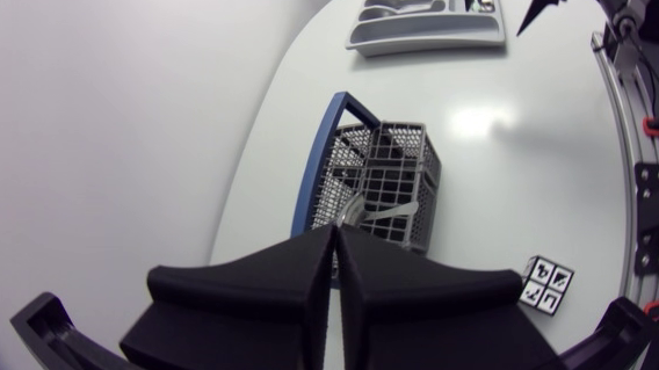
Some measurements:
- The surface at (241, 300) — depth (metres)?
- Its depth is about 0.040 metres.
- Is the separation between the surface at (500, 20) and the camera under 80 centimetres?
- yes
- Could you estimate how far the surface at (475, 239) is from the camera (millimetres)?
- Roughly 335 millimetres from the viewpoint.
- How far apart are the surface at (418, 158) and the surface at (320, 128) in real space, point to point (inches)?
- My estimate is 4.7 inches.
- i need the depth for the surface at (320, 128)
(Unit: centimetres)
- Maybe 27.1 centimetres.
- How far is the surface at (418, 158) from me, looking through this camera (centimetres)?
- Its depth is about 29.7 centimetres.
